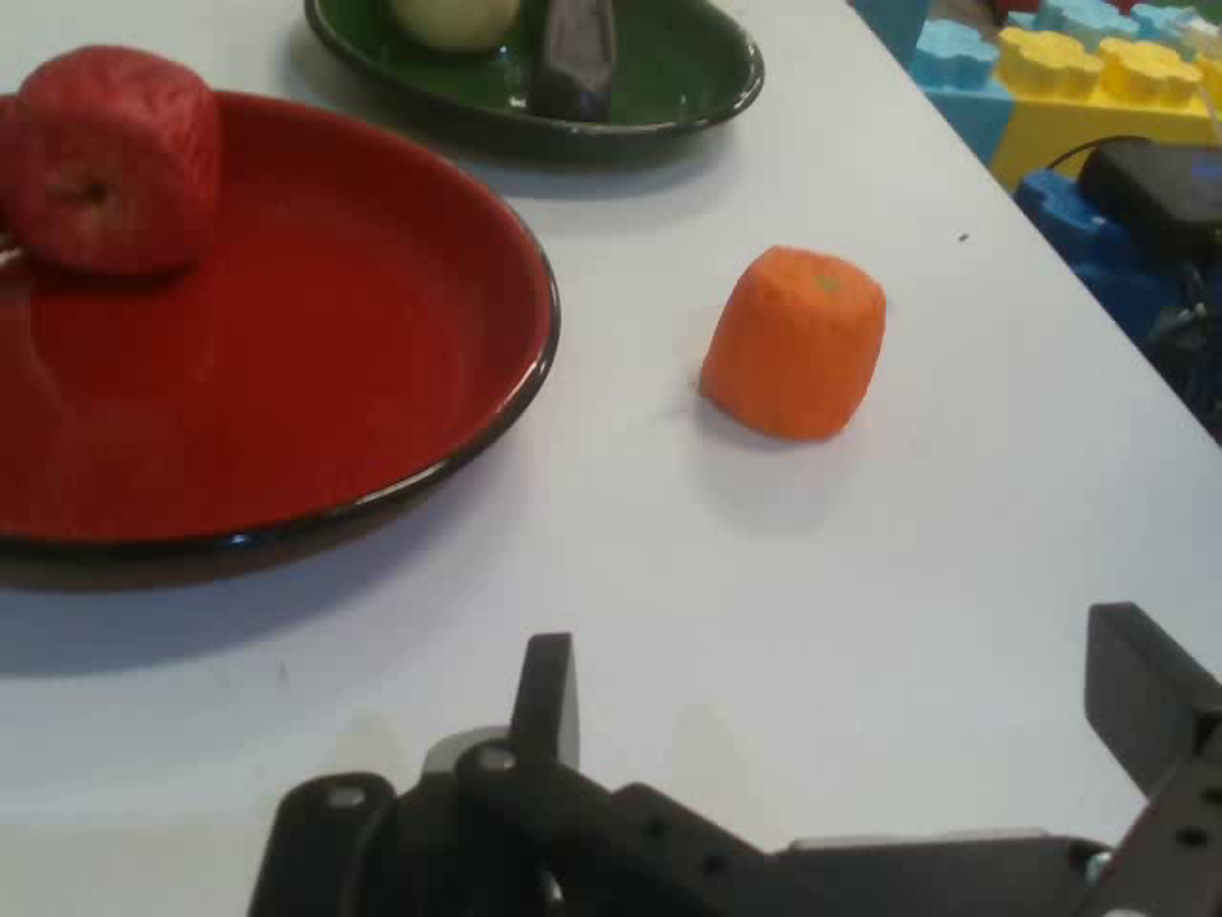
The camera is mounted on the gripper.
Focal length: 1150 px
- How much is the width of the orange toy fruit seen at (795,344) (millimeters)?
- roughly 58 mm
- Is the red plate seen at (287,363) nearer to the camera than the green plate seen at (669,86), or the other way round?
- the red plate
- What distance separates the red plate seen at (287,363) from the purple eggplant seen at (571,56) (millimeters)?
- roughly 226 mm
